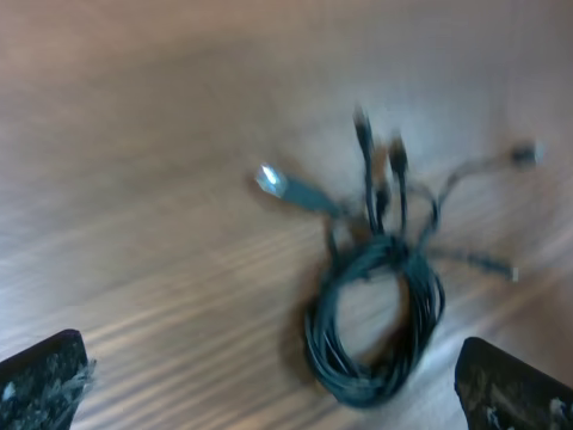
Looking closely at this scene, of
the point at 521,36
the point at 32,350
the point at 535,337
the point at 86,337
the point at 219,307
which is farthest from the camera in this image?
the point at 521,36

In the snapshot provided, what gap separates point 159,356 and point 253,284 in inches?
2.58

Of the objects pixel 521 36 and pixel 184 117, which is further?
pixel 521 36

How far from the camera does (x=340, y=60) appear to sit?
0.895 ft

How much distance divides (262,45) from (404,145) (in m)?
0.12

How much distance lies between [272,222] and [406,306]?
112 mm

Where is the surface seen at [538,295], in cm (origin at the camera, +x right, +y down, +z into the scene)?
(20.4, 6.5, 31.5)

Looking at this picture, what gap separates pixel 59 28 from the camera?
20.9 centimetres

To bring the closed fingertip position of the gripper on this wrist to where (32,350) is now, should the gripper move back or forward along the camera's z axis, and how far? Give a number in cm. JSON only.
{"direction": "back", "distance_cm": 1.9}

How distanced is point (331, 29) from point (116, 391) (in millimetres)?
265

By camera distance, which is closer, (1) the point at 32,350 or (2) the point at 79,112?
(1) the point at 32,350

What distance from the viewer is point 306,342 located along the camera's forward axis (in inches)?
9.19

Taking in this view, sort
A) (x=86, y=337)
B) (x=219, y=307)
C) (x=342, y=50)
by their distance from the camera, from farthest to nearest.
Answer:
1. (x=342, y=50)
2. (x=219, y=307)
3. (x=86, y=337)

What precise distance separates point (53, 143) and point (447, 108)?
0.27 m

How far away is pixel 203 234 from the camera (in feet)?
0.74

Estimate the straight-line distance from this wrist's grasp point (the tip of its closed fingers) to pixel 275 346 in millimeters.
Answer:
145

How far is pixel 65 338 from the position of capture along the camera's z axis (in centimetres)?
8.4

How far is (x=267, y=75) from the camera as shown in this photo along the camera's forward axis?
251 mm

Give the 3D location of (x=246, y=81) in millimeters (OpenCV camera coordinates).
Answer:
(-25, -85, 246)

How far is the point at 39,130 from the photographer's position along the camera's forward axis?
0.20 m

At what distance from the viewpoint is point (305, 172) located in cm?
25.3

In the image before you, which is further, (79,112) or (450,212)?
(450,212)

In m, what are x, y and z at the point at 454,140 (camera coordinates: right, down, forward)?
(0.130, -0.058, 0.302)

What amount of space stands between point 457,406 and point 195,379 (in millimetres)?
188

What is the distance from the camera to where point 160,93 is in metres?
0.23

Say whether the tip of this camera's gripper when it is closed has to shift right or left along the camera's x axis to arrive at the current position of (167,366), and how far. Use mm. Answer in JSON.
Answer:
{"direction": "left", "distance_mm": 62}

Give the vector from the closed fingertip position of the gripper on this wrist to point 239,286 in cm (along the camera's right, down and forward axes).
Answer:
(-2.5, 0.8, 13.4)
